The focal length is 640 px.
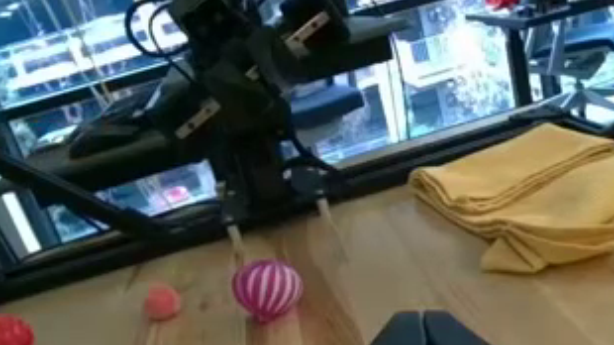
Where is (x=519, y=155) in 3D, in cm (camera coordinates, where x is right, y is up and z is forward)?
(23.5, 1.8, 69.5)

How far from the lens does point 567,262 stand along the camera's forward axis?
0.47m

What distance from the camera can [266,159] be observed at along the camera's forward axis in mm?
742

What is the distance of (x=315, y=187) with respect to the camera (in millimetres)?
758

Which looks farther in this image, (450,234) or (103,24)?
(103,24)

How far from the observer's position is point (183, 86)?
62.1 cm

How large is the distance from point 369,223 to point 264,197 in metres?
0.14

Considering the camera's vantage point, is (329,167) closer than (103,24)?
Yes

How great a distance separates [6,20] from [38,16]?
0.16 m

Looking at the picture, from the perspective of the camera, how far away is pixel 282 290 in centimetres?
51.9

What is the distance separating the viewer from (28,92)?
350.5cm

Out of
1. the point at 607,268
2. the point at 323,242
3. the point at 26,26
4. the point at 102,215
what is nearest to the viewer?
the point at 607,268

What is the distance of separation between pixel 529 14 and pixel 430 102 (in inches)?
34.70

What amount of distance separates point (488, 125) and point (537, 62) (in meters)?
3.02

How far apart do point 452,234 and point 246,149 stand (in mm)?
264

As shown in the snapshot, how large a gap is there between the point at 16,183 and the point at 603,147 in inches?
24.78

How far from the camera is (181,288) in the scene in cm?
64.1

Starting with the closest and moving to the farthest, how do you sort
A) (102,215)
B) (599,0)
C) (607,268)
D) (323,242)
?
1. (607,268)
2. (323,242)
3. (102,215)
4. (599,0)

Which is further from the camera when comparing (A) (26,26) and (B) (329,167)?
(A) (26,26)

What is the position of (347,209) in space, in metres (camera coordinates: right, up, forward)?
(0.048, -0.043, 0.728)

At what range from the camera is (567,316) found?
40.8cm

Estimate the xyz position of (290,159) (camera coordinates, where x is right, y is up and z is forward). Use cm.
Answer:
(-1.8, 1.4, 77.5)

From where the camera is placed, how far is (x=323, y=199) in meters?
0.74
